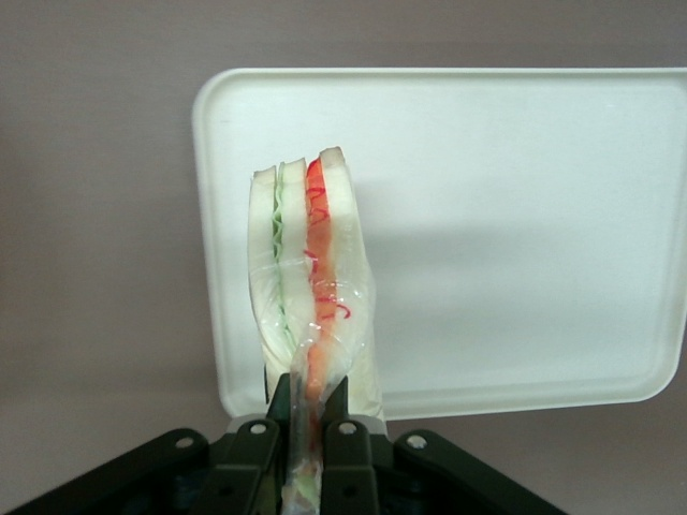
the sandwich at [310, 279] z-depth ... 16 cm
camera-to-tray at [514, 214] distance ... 32 cm
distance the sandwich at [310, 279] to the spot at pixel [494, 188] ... 20 cm
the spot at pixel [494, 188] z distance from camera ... 31 cm
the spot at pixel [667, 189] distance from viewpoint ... 32 cm
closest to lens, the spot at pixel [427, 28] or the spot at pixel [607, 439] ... The spot at pixel [427, 28]
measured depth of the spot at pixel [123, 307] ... 31 cm
